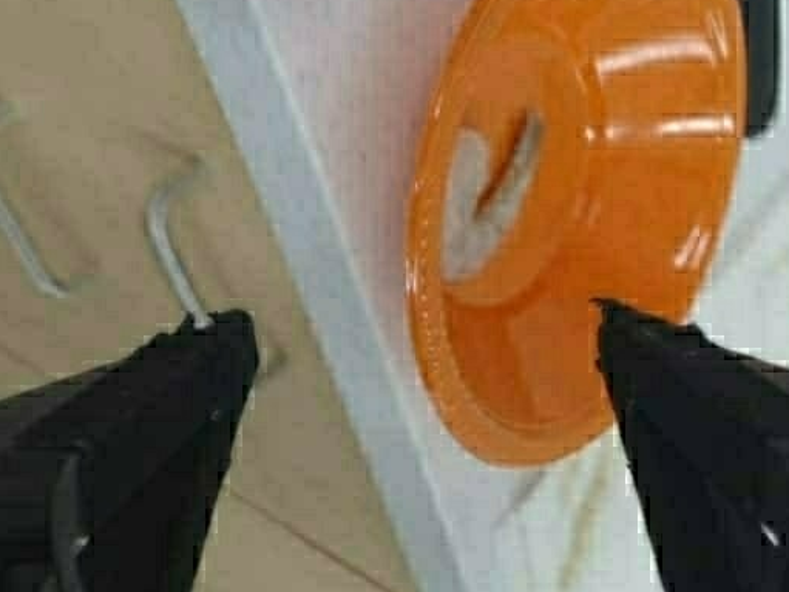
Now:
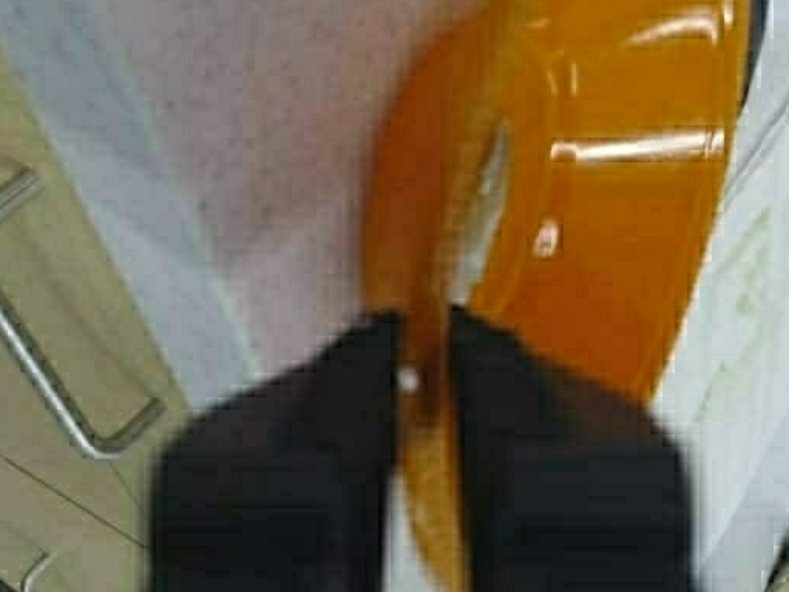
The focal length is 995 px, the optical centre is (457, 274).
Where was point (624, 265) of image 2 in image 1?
[657, 230]
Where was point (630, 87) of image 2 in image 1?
[658, 87]
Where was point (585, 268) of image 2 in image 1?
[625, 232]
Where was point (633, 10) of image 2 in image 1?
[657, 26]
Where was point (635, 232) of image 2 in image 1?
[665, 204]
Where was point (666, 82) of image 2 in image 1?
[686, 83]
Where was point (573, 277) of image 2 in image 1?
[615, 239]
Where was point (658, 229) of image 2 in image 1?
[684, 201]
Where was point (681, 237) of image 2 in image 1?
[703, 207]
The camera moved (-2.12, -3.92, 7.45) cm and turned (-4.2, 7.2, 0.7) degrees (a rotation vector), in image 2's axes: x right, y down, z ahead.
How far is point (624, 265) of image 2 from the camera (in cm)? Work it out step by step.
Match in image 1: (657, 230)
Lens distortion: small
With the camera's turn undone = (657, 230) rotated by (4.2, -7.2, -0.7) degrees = (529, 156)
Disparity in y = 156 − 265 = -109 px
Pixels from centre = 156 − 274 = -118 px
Depth = (focal length × move down − pixels from centre × move ahead) ÷ disparity = (995 × (-3.92) − (-118) × 7.45) ÷ (-109) = (-3900.4 − (-879.1)) ÷ (-109) = -3021.3 ÷ (-109) = 27.7 cm
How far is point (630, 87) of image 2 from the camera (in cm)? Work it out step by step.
Match in image 1: (658, 87)
Lens distortion: small
With the camera's turn undone = (658, 87) rotated by (4.2, -7.2, -0.7) degrees = (530, 12)
Disparity in x = 530 − 630 = -100 px
Pixels from centre = 530 − 457 = 73 px
Depth = (focal length × move right − pixels from centre × move ahead) ÷ disparity = (995 × (-2.12) − 73 × 7.45) ÷ (-100) = (-2109.4 − 543.85) ÷ (-100) = -2653.25 ÷ (-100) = 26.5 cm
